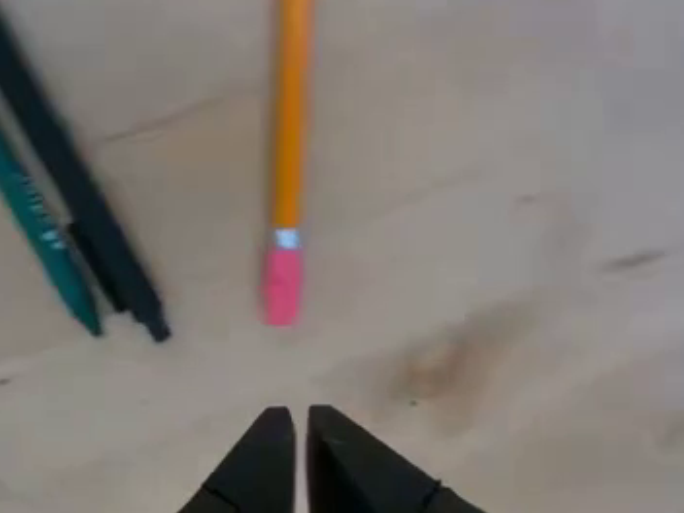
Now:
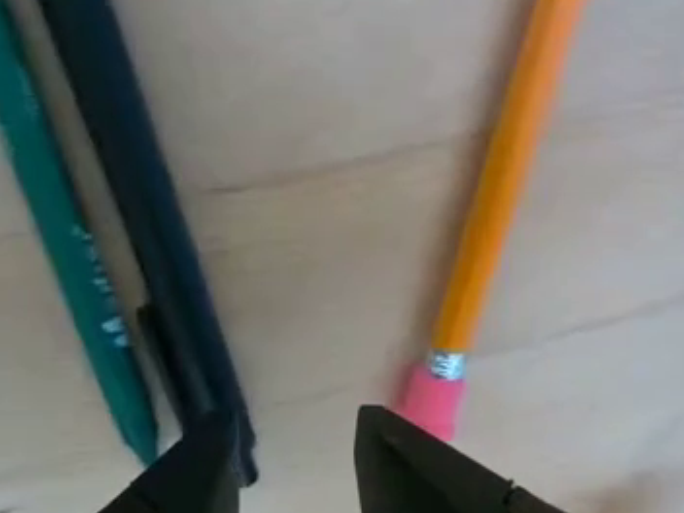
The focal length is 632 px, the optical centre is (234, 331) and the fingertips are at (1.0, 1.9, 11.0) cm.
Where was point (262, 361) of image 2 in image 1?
[159, 252]
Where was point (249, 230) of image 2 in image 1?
[136, 162]
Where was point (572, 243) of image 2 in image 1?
[362, 140]
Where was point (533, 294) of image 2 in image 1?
[343, 181]
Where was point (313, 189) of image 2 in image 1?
[175, 128]
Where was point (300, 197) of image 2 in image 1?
[164, 135]
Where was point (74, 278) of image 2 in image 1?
[21, 208]
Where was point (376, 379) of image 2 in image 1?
[247, 259]
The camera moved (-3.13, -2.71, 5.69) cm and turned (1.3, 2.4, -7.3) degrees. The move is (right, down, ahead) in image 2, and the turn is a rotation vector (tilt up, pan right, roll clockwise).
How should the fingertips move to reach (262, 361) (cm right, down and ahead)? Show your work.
Same point in image 1: (159, 252)
Lens distortion: small
Corrected for the turn = (159, 252) rotated by (-1.3, -2.4, 7.3) degrees = (142, 256)
Shift in x = 142 - 262 = -120 px
Pixels from centre = 142 - 234 = -92 px
Depth = (focal length · move right - pixels from centre · move ahead) / shift = (632 · (-3.13) - (-92) · 5.69) / (-120) = (-1978.16 - (-523.48)) / (-120) = -1454.68 / (-120) = 12.1 cm
Right of the camera = (x - centre x) · depth / focal length = (262 - 234) · 12.1 / 632 = 0.5 cm
Down from the camera = (y - centre y) · depth / focal length = (361 - 331) · 12.1 / 632 = 0.6 cm
From the fingertips = (right, down, depth) - fingertips = (0.5, 0.6, 12.1) - (1.0, 1.9, 11.0) = (-0.5, -1.3, 1.1) cm
Is that point where the fingertips would close? no
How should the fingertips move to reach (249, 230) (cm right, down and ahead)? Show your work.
Same point in image 1: (136, 162)
Lens distortion: small
Corrected for the turn = (136, 162) rotated by (-1.3, -2.4, 7.3) degrees = (131, 163)
Shift in x = 131 - 249 = -118 px
Pixels from centre = 131 - 234 = -103 px
Depth = (focal length · move right - pixels from centre · move ahead) / shift = (632 · (-3.13) - (-103) · 5.69) / (-118) = (-1978.16 - (-586.07)) / (-118) = -1392.09 / (-118) = 11.8 cm
Right of the camera = (x - centre x) · depth / focal length = (249 - 234) · 11.8 / 632 = 0.3 cm
Down from the camera = (y - centre y) · depth / focal length = (230 - 331) · 11.8 / 632 = -1.9 cm
From the fingertips = (right, down, depth) - fingertips = (0.3, -1.9, 11.8) - (1.0, 1.9, 11.0) = (-0.7, -3.8, 0.8) cm
Is that point where the fingertips would close? no
